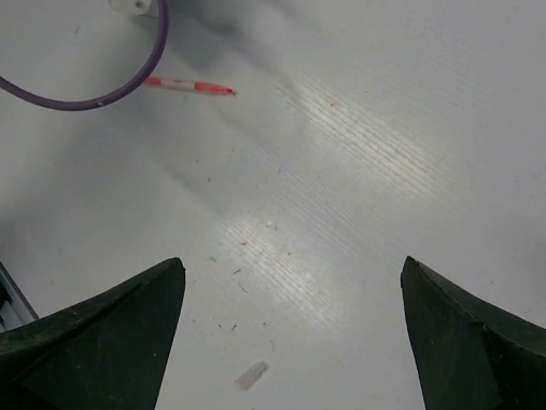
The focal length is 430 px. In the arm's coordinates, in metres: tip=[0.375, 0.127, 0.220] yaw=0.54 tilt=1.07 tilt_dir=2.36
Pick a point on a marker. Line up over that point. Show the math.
Marker: pixel (195, 86)
Spot straight below the gripper: (409, 274)
Error right in the image ~ -0.211 m
Error up in the image ~ 0.194 m
Image right, in the arm's axes = (cos(yaw), sin(yaw)) = (cos(0.54), sin(0.54)) = (0.858, 0.514)
Image up, in the arm's axes = (-sin(yaw), cos(yaw)) = (-0.514, 0.858)
Move = error right * image right + error up * image up = -0.211 * (0.858, 0.514) + 0.194 * (-0.514, 0.858) = (-0.281, 0.058) m
Goal = tip + move = (0.375, 0.127) + (-0.281, 0.058) = (0.094, 0.185) m
Length of the move = sqrt((-0.281)**2 + 0.058**2) = 0.287 m
Lined up to begin with (within 0.02 m)? 0.287 >= 0.02, so no
